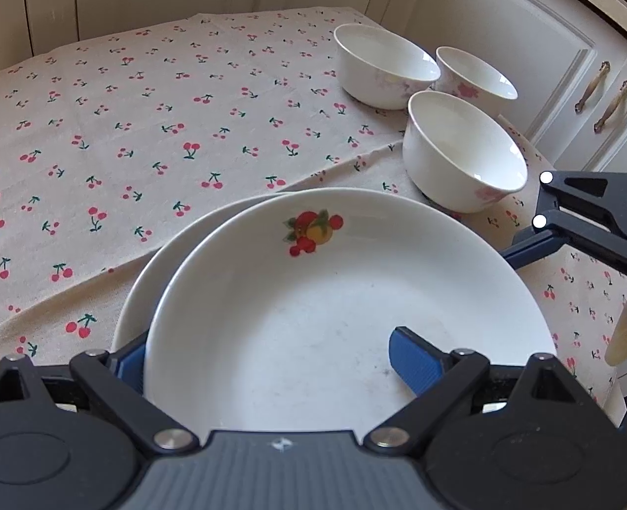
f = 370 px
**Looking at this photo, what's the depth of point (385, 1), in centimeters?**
80.5 cm

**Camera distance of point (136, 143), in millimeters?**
236 mm

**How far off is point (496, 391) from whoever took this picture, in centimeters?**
9.1 cm

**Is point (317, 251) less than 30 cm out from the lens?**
yes

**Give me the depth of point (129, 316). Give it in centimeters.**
12.8 cm

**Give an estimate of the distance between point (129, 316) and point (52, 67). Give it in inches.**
12.1 in

